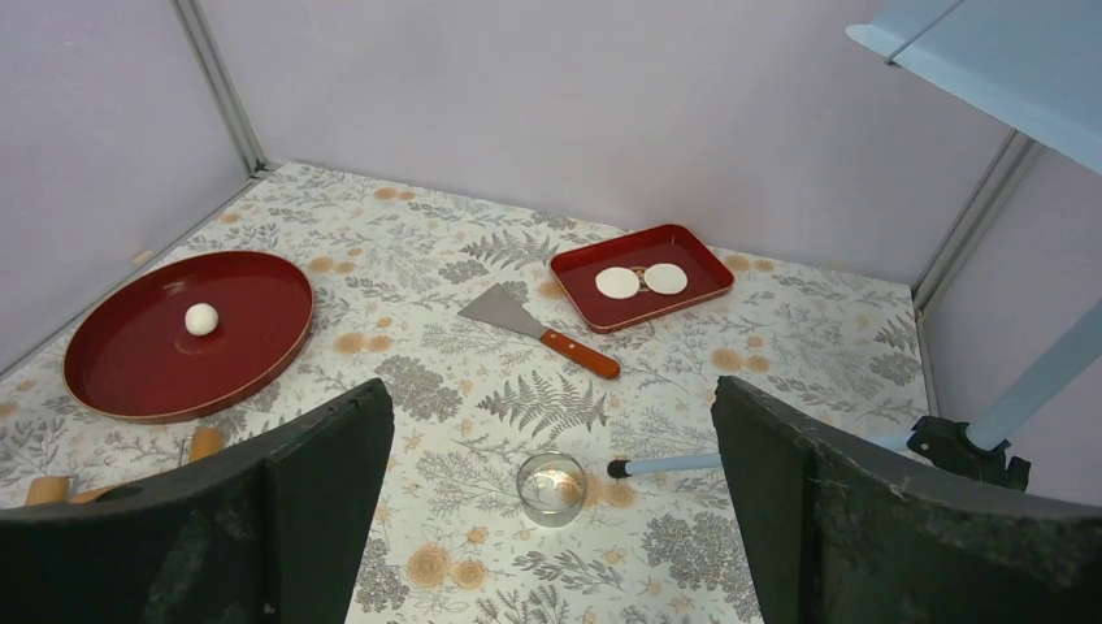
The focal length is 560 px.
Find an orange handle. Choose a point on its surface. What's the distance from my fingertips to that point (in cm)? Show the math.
Where the fingertips would meet: at (553, 387), depth ≈ 14.9 cm
Orange handle: at (598, 363), depth ≈ 70.2 cm
Forward = object depth - fingertip depth = 70.2 - 14.9 = 55.3 cm
Right of the fingertips ≈ 5.3 cm
Down from the fingertips ≈ 3.8 cm
Total distance = √(forward² + right² + down²) = √(55.3² + 5.3² + 3.8²) = 55.7 cm
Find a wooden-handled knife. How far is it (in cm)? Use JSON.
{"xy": [495, 308], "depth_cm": 79.2}
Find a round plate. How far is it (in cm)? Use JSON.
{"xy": [151, 373], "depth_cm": 70.9}
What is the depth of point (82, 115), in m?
0.799
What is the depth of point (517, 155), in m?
0.905
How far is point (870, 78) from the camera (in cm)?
67.1
